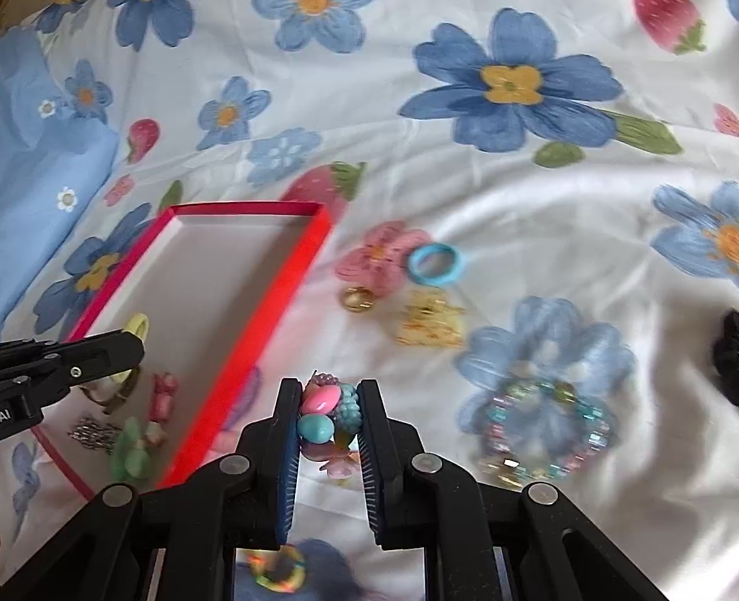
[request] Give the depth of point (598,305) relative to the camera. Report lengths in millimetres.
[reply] Somewhere near 211 millimetres.
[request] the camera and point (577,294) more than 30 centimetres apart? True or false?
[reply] False
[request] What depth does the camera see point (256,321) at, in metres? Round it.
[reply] 0.24 metres.
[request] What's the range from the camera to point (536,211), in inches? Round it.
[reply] That's 11 inches.
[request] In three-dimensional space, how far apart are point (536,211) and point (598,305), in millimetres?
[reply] Around 94 millimetres.
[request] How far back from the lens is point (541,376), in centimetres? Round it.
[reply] About 20 centimetres.
